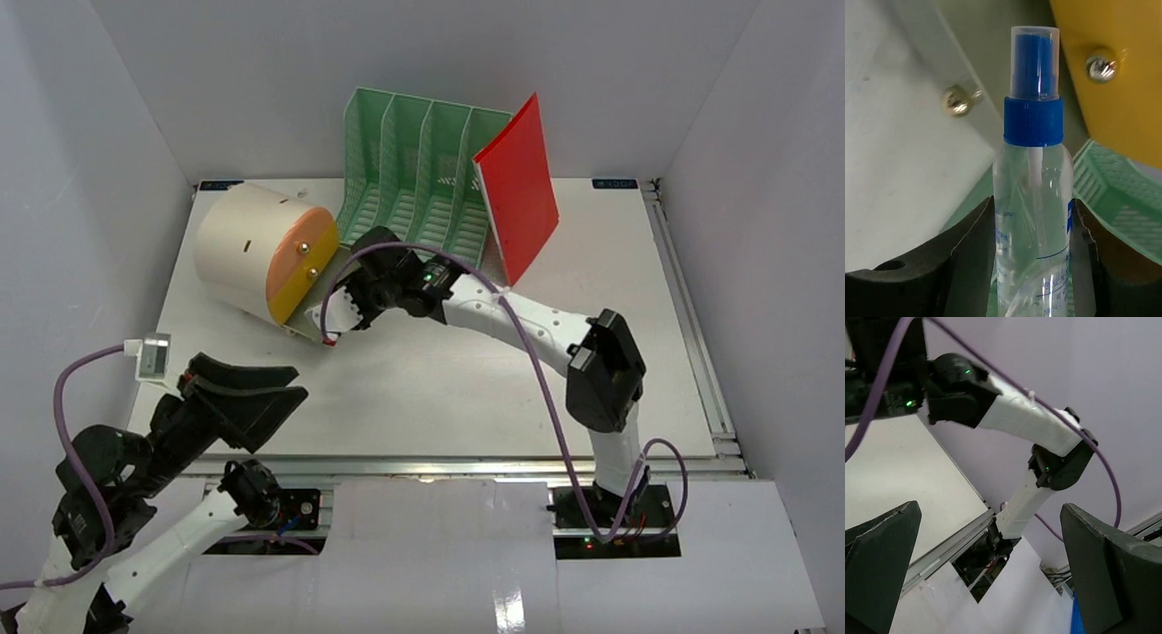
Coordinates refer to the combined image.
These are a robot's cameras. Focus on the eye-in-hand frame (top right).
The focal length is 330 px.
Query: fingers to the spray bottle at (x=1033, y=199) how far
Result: 2.4 centimeters
